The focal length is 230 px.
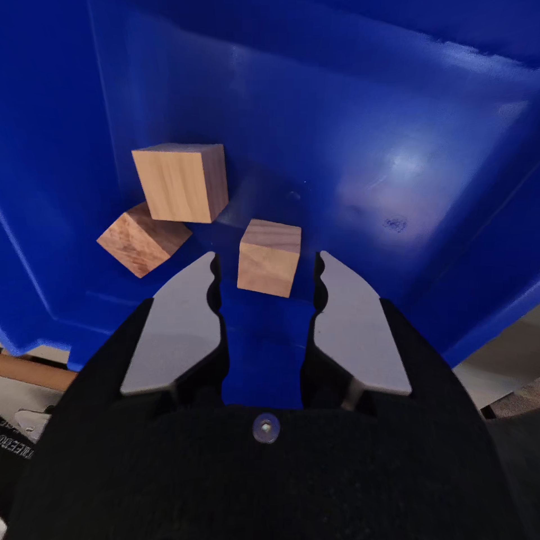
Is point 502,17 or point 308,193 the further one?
point 308,193

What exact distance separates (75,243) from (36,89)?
3.33 inches

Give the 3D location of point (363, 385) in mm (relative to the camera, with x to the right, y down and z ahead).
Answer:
(25, 31, 61)

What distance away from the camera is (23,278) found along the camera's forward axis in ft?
0.43

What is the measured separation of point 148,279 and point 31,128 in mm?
114

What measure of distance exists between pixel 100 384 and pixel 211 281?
0.05 metres

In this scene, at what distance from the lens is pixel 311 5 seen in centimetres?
10.8

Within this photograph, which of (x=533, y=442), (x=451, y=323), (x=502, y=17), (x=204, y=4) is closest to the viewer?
(x=502, y=17)

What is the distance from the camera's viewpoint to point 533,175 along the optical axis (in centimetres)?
13.2

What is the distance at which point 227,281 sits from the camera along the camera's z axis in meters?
0.21

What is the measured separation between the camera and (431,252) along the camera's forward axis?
171 millimetres

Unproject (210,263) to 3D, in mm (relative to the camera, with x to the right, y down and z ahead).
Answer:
(-30, -3, 113)

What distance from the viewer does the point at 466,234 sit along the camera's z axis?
0.524 ft

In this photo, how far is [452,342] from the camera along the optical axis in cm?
15.9

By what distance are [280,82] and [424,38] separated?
2.80 inches

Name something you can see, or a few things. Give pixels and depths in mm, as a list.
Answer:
- darker cube (140, 242): 154 mm
- blue plastic bin (380, 146): 137 mm
- larger-looking cube (181, 184): 127 mm

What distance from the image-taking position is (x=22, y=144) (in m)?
0.11

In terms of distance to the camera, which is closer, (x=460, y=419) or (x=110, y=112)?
(x=460, y=419)
